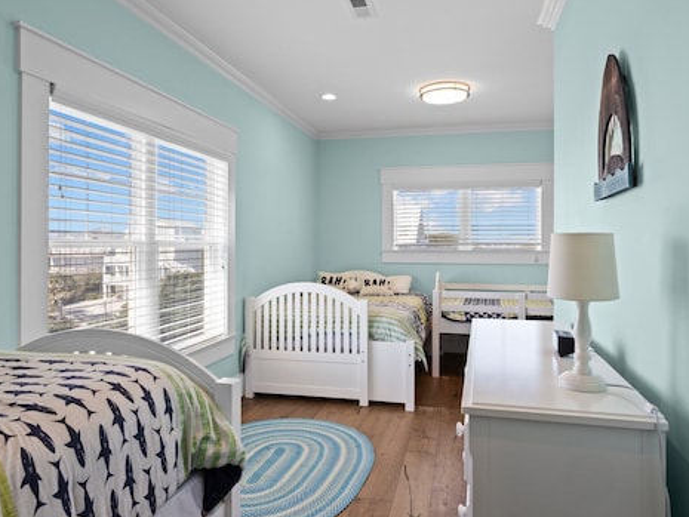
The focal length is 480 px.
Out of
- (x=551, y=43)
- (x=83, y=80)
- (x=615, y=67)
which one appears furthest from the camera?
(x=551, y=43)

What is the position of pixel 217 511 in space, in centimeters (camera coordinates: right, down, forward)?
(-37, 74, 144)

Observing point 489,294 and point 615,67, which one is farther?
point 489,294

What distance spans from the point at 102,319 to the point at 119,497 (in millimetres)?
1518

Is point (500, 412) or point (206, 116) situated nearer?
point (500, 412)

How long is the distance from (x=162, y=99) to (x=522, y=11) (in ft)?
6.60

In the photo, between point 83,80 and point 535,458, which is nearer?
point 535,458

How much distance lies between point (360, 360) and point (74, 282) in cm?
193

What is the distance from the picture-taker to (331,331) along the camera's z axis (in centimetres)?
351

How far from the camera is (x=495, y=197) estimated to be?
5.02 meters

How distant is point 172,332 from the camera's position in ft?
9.49

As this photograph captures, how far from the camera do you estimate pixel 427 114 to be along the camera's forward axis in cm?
457

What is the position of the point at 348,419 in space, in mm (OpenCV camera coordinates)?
(31, 1058, 3198)

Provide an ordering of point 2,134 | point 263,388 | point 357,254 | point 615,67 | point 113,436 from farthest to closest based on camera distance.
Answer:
point 357,254 → point 263,388 → point 2,134 → point 615,67 → point 113,436

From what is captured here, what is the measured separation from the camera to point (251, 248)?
3773mm

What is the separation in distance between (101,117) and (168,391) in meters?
1.59

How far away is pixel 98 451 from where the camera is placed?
3.33ft

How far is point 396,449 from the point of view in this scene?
2729 mm

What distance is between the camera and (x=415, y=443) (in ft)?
9.23

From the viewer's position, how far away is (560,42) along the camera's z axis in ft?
7.90

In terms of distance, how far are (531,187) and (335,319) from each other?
2708mm

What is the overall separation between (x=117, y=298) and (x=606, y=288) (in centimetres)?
224

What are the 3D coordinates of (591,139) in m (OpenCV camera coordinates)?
(0.98, -0.47, 1.88)
